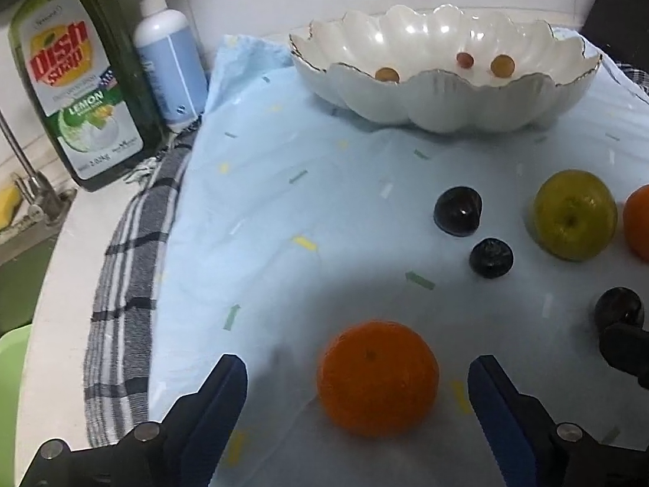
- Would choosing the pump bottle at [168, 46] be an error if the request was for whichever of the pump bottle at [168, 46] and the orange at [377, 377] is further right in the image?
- yes
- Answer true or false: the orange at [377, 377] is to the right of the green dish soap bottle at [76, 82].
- true
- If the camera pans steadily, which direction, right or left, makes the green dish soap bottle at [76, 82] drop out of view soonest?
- right
